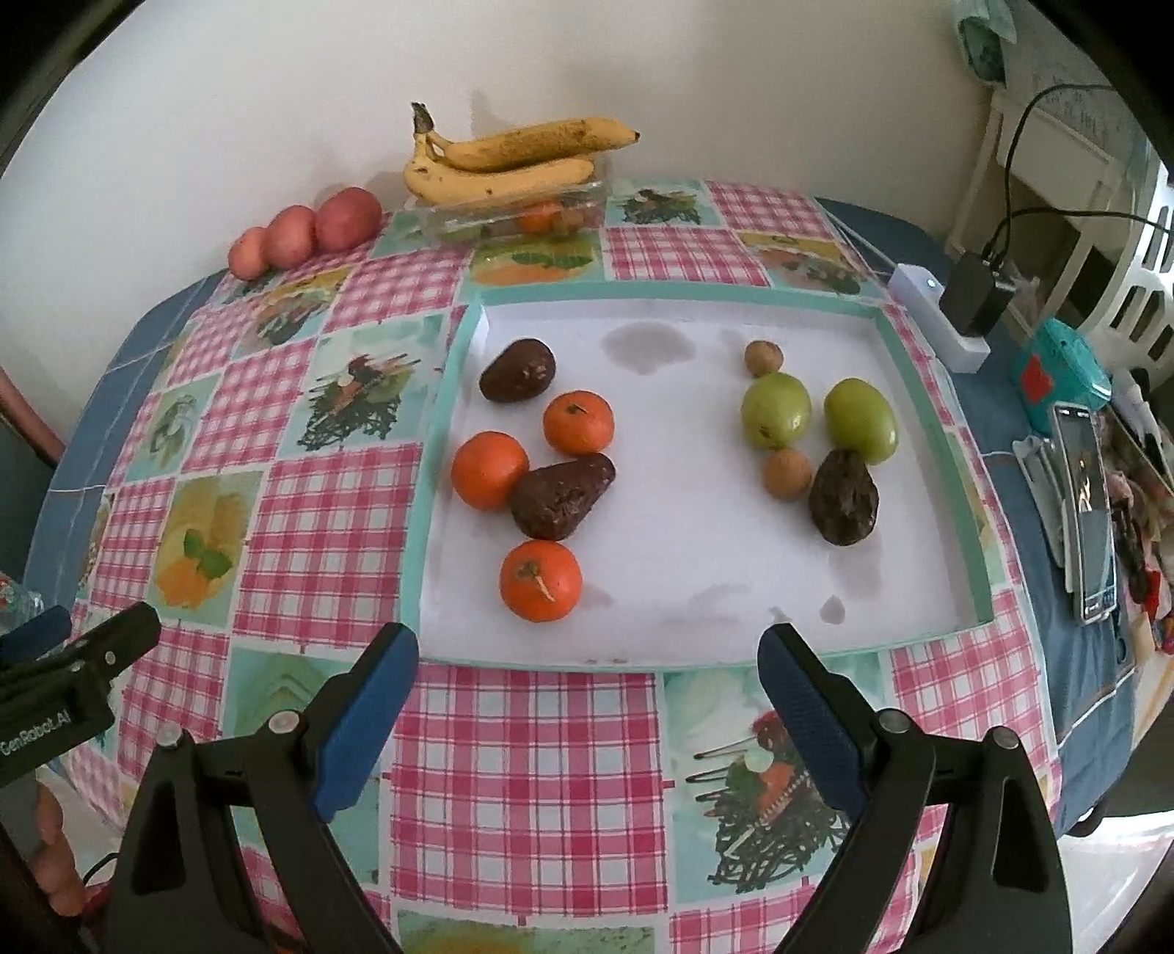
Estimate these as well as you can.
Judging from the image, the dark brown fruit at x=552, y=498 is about 0.05 m long.
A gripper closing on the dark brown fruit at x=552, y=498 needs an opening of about 0.03 m.
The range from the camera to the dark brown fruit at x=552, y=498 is 0.20 m.
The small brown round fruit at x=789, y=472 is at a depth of 0.21 m.
